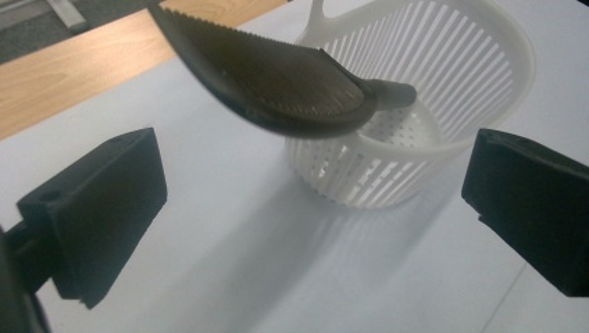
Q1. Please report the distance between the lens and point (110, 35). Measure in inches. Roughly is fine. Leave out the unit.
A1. 11

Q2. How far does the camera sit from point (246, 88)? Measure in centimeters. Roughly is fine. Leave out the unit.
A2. 8

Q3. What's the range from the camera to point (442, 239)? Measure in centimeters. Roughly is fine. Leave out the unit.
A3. 20

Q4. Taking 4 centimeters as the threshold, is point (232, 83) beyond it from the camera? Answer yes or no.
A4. yes

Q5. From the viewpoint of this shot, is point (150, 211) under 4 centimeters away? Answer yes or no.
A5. no

